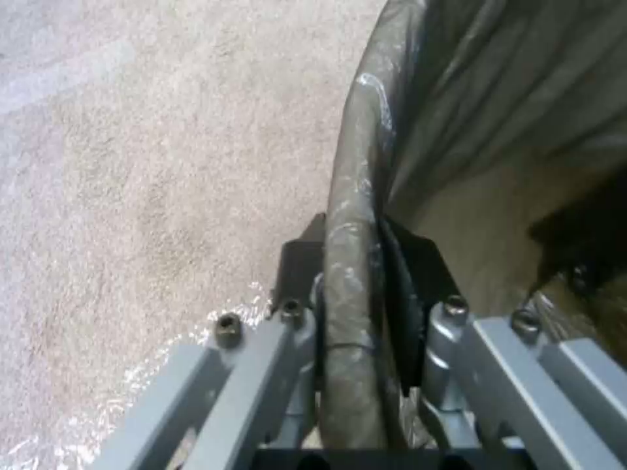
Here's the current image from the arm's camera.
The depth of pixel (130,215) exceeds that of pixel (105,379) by 6 cm.
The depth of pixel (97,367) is 30 cm.
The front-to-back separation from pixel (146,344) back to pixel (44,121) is 10 cm.
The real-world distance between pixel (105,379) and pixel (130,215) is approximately 13 cm.
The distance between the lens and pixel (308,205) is 36 cm.
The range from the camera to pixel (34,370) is 30 cm.
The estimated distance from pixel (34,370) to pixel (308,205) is 29 cm.
